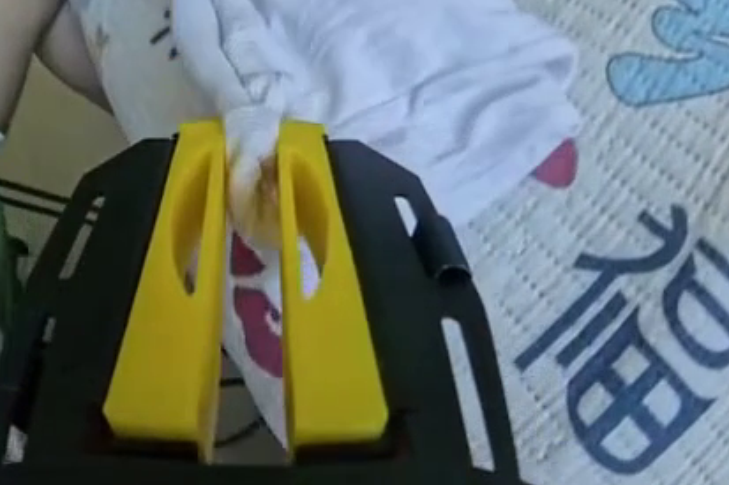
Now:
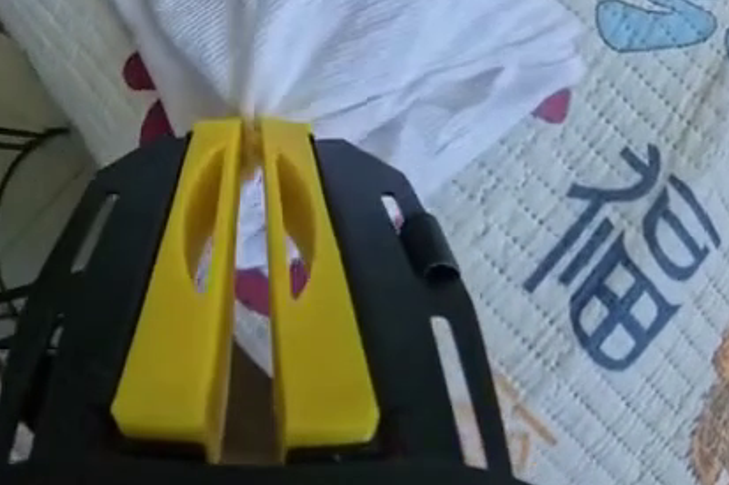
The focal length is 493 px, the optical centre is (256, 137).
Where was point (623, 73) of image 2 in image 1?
[641, 129]
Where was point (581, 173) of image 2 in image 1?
[591, 241]
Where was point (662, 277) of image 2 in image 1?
[688, 363]
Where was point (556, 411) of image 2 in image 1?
out of view
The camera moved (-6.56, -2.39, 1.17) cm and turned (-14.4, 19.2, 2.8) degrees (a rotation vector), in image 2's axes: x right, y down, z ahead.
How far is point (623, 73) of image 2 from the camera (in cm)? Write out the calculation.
In image 1: (641, 129)
Lens distortion: too large to triangulate
Depth ≈ 16.6 cm
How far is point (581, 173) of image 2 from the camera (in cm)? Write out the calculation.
In image 1: (591, 241)
Lens distortion: too large to triangulate
Depth ≈ 16.7 cm
